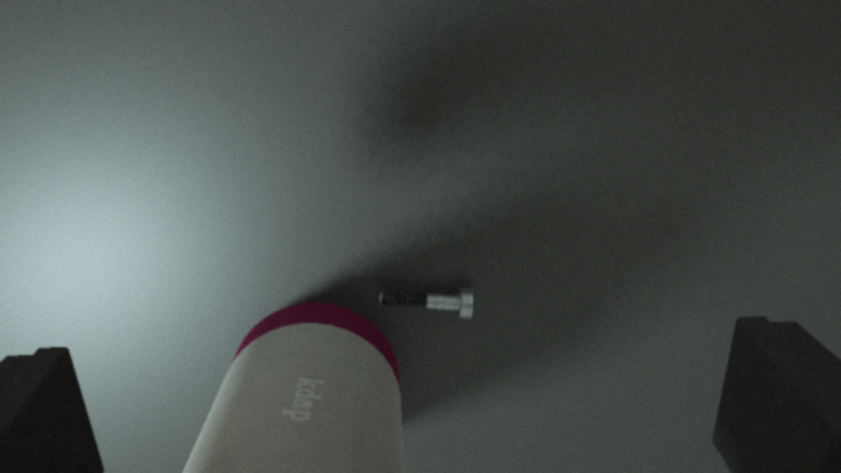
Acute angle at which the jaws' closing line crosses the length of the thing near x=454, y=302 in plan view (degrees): 7 degrees
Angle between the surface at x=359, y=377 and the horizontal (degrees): 90 degrees
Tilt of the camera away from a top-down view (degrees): 18 degrees
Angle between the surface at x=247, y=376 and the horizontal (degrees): 90 degrees
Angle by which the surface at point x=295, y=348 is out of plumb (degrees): 0 degrees
